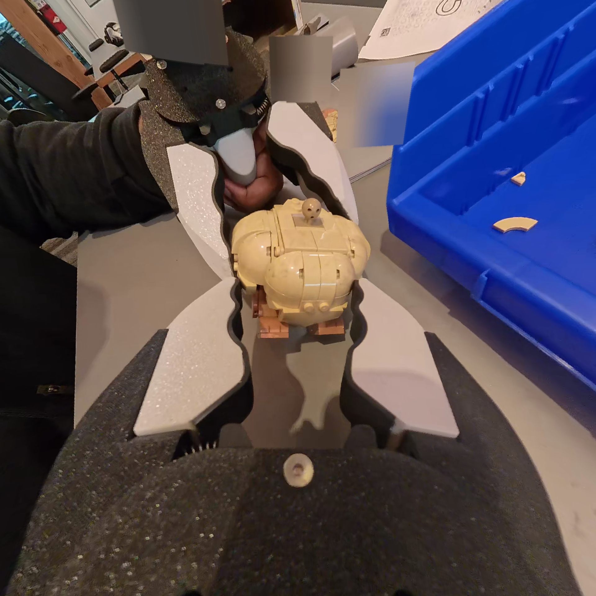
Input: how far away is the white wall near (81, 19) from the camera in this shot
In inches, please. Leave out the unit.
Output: 154.7
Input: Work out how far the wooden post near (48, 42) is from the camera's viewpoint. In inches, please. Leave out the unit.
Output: 73.5
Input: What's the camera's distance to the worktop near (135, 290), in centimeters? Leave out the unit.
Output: 26.7
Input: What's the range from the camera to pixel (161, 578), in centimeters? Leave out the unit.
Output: 3.7
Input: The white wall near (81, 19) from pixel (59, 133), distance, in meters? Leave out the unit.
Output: 6.370
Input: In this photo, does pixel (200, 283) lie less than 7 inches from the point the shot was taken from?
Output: No.
